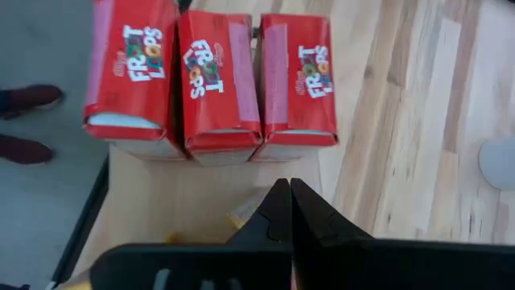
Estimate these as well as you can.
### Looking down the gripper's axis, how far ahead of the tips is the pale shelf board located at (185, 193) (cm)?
10.8 cm

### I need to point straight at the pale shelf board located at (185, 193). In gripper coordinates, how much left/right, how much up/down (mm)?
79 mm left / 66 mm down

